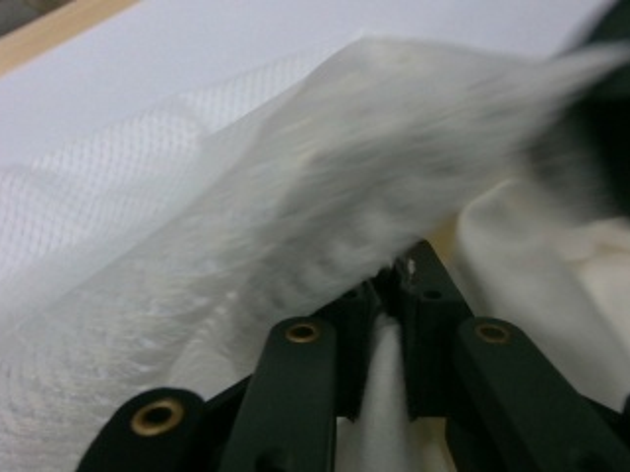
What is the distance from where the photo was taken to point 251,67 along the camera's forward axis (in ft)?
0.947

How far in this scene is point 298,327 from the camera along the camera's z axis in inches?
2.92

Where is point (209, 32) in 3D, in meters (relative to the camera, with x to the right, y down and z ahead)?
(-0.076, -0.149, 0.315)

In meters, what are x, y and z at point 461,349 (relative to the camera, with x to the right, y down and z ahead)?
(0.024, 0.018, 0.068)

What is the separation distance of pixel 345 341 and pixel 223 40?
0.286 meters

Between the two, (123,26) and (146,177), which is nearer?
(146,177)

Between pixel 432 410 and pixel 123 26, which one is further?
pixel 123 26

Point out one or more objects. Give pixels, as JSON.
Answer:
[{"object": "mesh bag", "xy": [215, 244]}]

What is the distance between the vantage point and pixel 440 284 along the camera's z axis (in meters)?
0.083

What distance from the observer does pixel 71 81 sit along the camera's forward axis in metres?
0.297

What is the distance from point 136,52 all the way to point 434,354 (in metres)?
0.315

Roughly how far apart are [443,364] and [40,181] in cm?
25.5

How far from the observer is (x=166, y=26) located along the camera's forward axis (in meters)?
0.324

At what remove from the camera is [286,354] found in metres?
0.067

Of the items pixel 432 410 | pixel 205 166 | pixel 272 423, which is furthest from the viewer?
pixel 205 166

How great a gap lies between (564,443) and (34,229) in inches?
10.08

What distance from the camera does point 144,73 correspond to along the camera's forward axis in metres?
0.295

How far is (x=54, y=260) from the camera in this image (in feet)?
0.720
